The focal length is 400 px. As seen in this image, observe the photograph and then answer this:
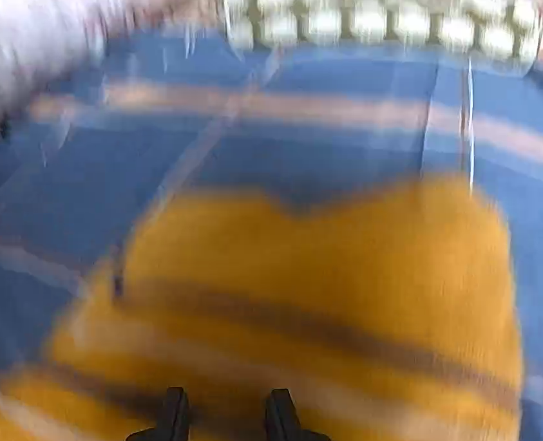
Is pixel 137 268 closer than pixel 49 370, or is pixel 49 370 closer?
pixel 49 370

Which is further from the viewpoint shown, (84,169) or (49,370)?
(84,169)

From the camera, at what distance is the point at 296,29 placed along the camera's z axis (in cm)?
44.1

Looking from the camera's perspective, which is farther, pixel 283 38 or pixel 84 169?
pixel 283 38

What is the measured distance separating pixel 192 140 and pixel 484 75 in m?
0.339

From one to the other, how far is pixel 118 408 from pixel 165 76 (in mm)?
413

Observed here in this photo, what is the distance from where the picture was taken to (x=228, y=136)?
338 mm

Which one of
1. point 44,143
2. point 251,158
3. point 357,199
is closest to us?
point 357,199

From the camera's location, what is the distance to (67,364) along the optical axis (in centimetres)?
13.4

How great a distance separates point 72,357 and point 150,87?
364mm

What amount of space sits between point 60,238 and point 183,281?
0.158 m

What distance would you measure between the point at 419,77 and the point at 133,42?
45.0 cm

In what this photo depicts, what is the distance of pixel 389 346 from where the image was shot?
135 mm

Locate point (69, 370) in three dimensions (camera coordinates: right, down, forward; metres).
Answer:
(-0.078, 0.056, 0.130)

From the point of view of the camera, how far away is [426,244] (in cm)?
16.8

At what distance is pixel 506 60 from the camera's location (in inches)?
15.82

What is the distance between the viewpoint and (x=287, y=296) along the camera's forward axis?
0.149 meters

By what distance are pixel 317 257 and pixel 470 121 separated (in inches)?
9.74

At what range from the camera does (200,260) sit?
17.7 cm

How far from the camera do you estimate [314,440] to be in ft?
0.270

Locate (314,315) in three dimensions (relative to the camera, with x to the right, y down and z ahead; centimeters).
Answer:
(1.6, 3.5, 14.3)

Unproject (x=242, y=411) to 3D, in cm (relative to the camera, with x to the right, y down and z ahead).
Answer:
(-0.9, 6.2, 11.8)

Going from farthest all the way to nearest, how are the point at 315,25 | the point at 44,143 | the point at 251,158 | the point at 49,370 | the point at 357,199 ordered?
the point at 315,25 > the point at 44,143 > the point at 251,158 > the point at 357,199 > the point at 49,370
